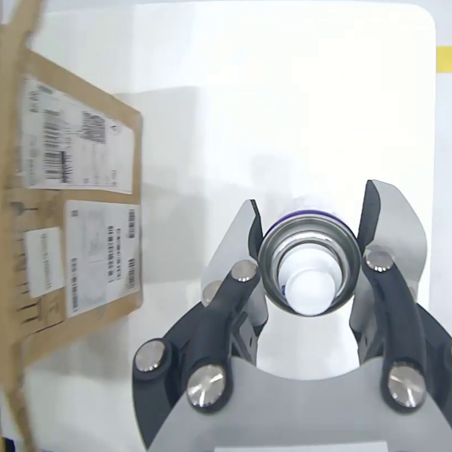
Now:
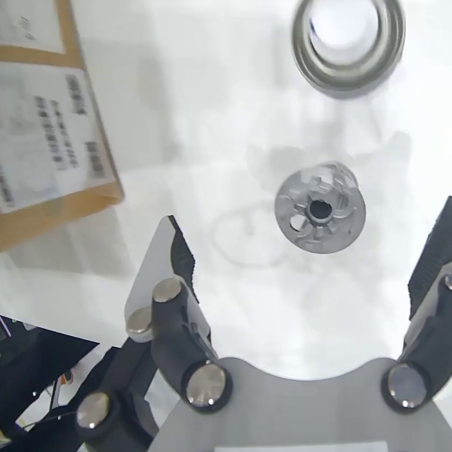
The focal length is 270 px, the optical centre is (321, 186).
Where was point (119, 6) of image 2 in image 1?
[180, 167]
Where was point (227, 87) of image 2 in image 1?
hidden
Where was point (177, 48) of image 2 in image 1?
[218, 201]
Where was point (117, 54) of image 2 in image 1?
[169, 197]
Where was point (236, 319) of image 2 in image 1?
hidden
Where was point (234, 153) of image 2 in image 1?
hidden
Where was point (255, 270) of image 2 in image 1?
hidden
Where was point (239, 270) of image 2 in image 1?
hidden
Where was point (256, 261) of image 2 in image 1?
hidden
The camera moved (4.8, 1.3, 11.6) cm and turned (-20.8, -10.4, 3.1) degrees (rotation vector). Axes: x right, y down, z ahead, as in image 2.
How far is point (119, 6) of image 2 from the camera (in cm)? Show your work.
Match in image 1: (180, 167)
Lens distortion: too large to triangulate
Depth by eye ~ 20.5 cm
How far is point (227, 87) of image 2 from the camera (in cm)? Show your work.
Match in image 1: hidden, so can't triangulate
Depth by eye ~ 20.9 cm
